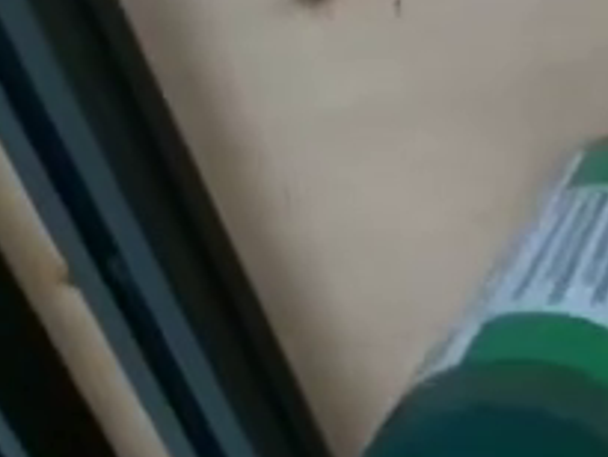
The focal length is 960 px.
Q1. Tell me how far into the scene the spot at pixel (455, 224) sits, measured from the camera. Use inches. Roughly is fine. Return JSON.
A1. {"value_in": 7}

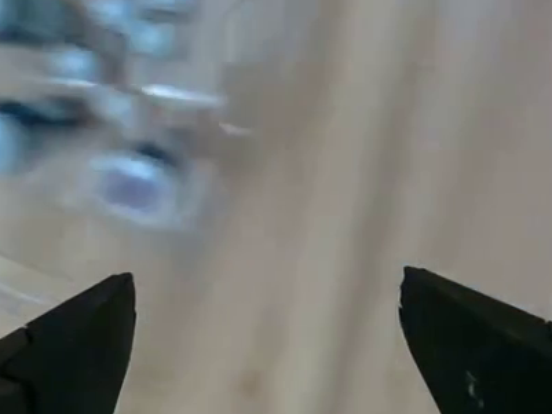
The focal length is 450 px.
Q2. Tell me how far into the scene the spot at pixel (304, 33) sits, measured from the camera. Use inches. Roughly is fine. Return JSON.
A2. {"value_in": 10}

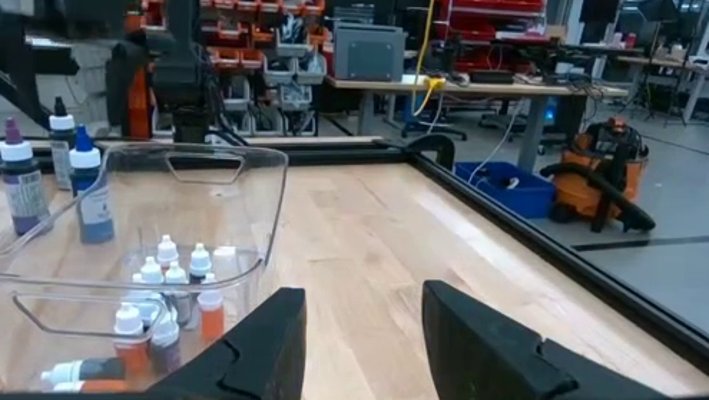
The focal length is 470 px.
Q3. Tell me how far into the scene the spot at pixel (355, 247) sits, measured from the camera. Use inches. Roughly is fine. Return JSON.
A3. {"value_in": 20}

